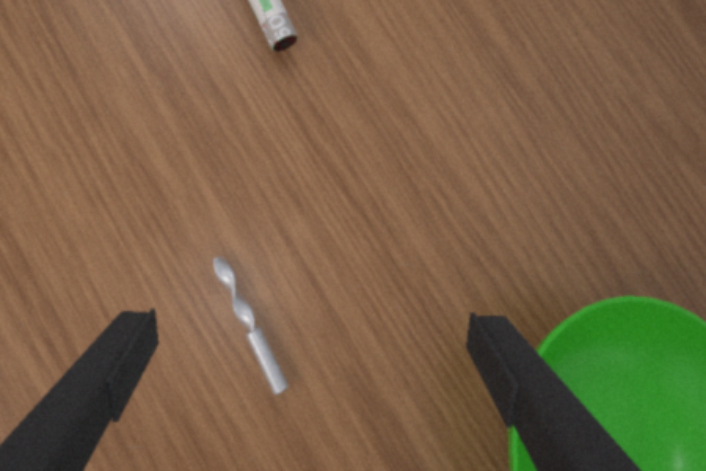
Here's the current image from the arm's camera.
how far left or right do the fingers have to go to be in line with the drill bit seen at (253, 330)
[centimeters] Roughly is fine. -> I'd say 4 cm to the left.
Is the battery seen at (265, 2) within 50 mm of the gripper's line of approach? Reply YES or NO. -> NO
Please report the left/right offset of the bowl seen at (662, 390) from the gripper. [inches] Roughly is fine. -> 10 in to the right.
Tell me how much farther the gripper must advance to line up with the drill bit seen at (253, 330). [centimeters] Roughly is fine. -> That'd be 16 cm.
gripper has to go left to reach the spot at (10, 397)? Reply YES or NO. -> YES
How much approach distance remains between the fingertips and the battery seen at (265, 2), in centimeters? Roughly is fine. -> Around 26 cm to go.
